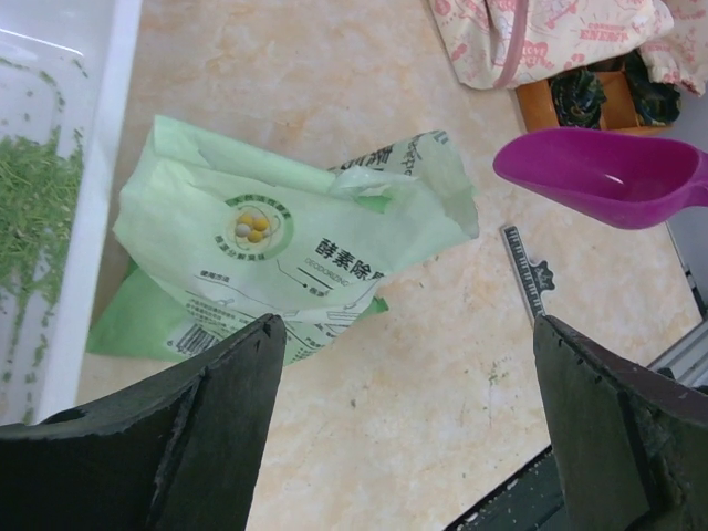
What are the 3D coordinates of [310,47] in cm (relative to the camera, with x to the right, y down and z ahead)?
(-4.6, -23.8, 52.7)

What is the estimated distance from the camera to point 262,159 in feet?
0.892

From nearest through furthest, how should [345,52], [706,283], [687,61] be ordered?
[345,52] → [687,61] → [706,283]

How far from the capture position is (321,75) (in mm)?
527

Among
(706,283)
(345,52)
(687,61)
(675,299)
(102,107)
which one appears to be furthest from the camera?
(706,283)

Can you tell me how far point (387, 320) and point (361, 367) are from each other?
58 millimetres

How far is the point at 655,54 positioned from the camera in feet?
2.073

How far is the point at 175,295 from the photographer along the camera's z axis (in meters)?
0.352

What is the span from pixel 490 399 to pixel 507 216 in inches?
9.00

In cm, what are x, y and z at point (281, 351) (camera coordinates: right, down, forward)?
(-2.2, 2.6, 15.0)

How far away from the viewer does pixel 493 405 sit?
54.0 cm

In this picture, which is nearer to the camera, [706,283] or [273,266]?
[273,266]

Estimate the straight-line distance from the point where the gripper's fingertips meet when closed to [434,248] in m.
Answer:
0.167

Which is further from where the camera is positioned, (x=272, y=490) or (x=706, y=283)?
(x=706, y=283)

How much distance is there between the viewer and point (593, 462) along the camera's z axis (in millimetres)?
95

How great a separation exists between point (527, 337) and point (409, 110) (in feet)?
1.025

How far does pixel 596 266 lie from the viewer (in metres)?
0.640

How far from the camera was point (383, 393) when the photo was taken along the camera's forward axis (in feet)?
1.620

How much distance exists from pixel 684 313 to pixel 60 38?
33.78 inches

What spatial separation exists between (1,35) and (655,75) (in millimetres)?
749

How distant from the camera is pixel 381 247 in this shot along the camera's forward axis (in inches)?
12.05

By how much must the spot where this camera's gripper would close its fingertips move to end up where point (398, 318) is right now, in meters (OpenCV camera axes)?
(0.032, 0.037, 0.366)

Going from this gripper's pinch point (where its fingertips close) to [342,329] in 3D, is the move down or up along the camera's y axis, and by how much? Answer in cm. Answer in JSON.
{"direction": "down", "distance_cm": 2.5}

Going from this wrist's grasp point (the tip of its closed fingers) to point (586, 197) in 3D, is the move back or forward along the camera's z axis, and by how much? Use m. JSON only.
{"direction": "forward", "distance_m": 0.115}

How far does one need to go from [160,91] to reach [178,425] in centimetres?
44.7

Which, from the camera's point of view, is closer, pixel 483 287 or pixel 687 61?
pixel 483 287

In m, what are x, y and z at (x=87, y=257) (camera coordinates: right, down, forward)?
(-0.149, -0.005, 0.286)
